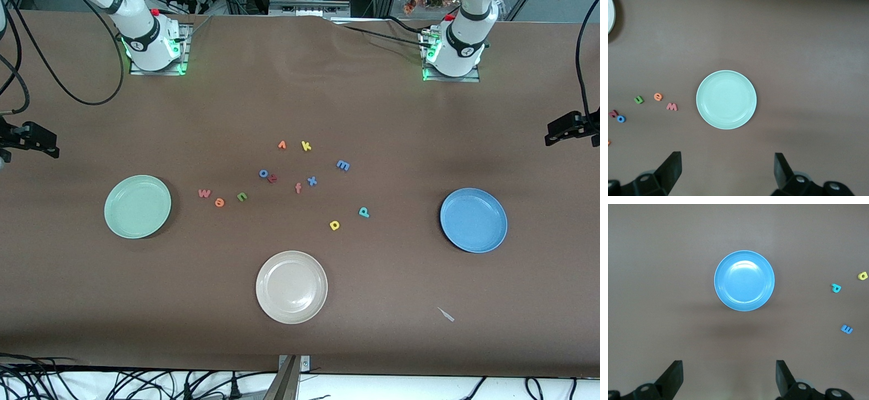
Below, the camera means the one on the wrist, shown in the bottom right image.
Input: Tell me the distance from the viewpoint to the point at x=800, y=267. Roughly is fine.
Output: 0.53 m.
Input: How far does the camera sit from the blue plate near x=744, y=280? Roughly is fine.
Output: 0.53 m.
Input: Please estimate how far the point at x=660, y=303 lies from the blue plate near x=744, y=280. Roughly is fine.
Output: 0.30 m.
